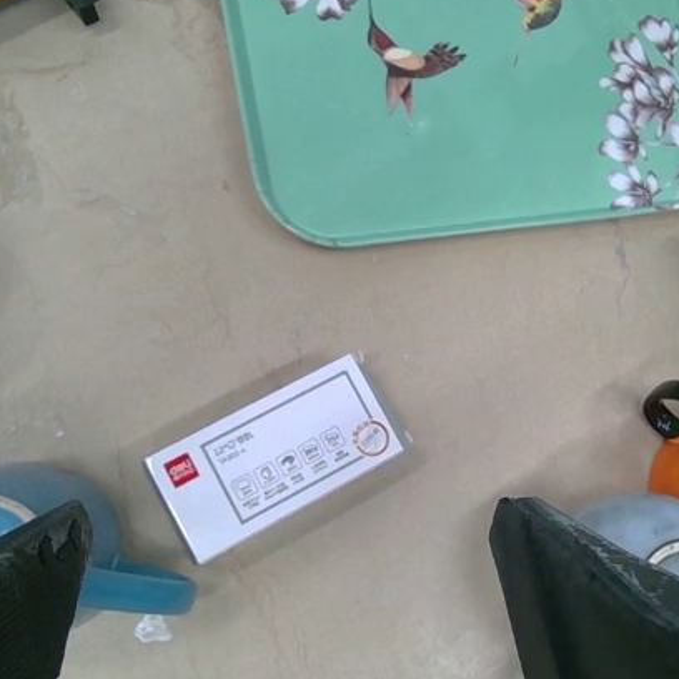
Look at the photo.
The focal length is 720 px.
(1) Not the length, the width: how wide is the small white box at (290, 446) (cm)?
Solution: 5.4 centimeters
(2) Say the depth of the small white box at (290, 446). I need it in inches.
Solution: 13.3 inches
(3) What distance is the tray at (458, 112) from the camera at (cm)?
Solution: 41.9 centimeters
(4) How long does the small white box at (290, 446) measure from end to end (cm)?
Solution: 11.0 centimeters
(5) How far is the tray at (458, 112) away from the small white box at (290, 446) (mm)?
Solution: 227 millimeters
